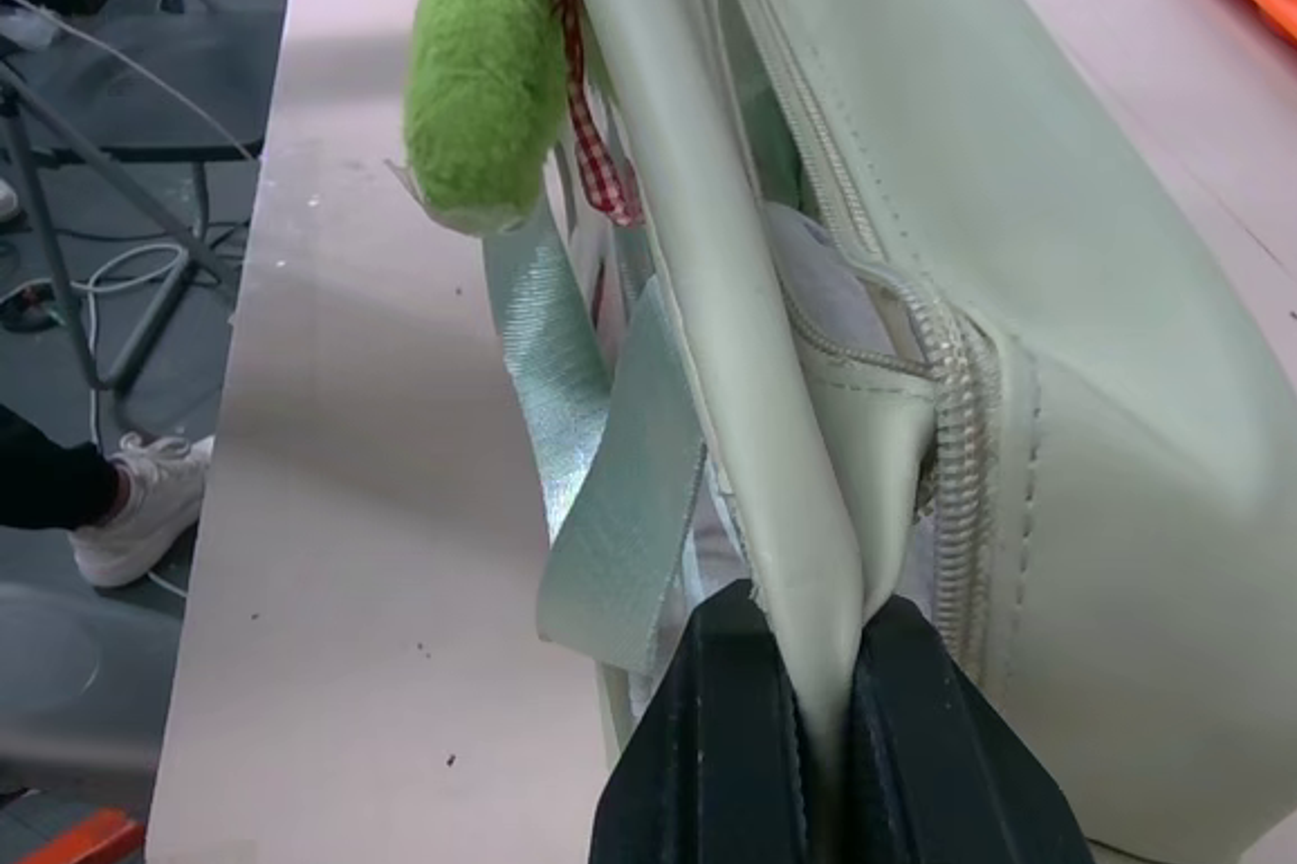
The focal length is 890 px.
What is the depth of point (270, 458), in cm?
27.9
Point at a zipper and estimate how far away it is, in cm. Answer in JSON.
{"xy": [950, 337], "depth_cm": 8.7}
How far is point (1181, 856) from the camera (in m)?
0.126
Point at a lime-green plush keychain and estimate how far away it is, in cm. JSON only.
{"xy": [485, 61], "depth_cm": 12.6}
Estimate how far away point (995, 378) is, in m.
0.086
